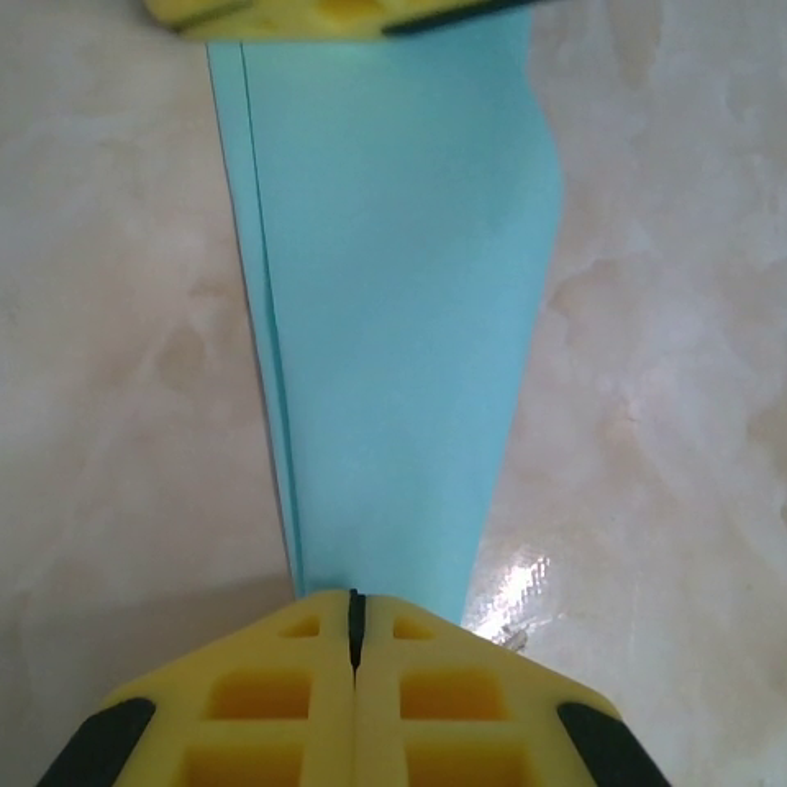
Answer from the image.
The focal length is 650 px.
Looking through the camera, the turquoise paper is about 108 millimetres away.
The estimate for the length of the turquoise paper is 95 millimetres.
